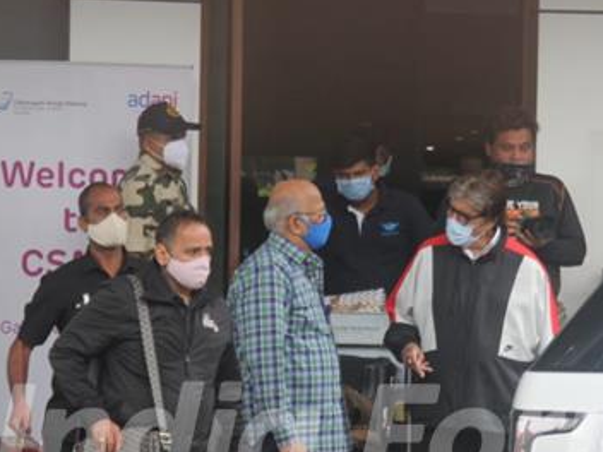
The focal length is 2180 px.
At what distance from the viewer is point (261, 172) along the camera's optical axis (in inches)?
515

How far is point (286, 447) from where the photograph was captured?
8.60 metres

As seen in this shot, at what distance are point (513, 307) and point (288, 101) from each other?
4.77 meters

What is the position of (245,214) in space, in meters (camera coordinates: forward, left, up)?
(12.34, 0.31, 0.06)

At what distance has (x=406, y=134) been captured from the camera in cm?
1403

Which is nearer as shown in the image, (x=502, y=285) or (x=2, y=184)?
(x=502, y=285)

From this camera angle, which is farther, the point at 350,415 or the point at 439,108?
the point at 439,108

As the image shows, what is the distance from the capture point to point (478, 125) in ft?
46.8

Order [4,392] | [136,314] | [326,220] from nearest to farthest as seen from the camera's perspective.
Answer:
1. [136,314]
2. [326,220]
3. [4,392]

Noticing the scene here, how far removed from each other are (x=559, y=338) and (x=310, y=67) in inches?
264

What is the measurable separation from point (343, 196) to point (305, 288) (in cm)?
235

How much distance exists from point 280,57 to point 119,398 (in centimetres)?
676

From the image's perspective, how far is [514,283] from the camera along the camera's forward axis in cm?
917

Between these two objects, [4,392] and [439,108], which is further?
[439,108]

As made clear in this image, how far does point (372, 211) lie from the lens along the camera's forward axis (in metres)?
11.1

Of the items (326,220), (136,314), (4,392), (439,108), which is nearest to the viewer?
(136,314)

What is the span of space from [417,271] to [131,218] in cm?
184

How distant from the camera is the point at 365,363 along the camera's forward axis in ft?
36.0

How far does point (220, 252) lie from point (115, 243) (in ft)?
9.88

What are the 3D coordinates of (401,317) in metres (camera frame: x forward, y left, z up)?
(9.37, -0.43, -0.39)

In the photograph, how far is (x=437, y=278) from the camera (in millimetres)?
9246

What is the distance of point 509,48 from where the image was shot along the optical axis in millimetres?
13452

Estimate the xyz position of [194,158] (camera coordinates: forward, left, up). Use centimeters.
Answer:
(1151, 56, 36)
